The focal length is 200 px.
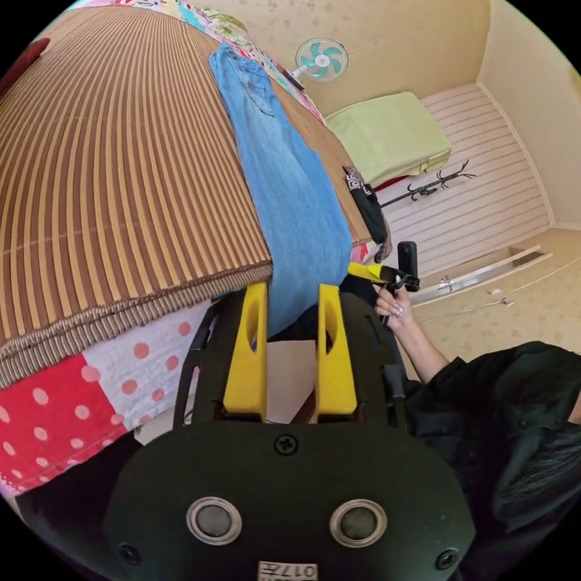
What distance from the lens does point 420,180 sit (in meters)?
1.752

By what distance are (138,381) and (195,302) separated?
0.076 m

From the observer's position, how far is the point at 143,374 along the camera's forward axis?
0.116 m

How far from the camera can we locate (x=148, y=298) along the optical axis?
0.115m

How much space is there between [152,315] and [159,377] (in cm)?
5.3

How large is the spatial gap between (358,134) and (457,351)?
2064mm

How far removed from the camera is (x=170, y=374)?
0.450ft

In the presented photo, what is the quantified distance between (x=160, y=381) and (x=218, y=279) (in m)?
0.097

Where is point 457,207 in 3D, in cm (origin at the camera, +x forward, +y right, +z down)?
(166.7, 190.9, -94.8)

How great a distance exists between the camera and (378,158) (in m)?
1.606

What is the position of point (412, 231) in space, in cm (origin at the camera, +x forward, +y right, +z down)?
(202.9, 143.7, -70.1)

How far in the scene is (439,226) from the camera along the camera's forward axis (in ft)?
6.068

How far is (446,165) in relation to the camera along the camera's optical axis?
1.547 m

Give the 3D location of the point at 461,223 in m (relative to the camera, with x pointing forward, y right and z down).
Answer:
(1.703, 1.968, -0.775)

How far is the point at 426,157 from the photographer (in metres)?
1.443

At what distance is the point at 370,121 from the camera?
146.5 centimetres
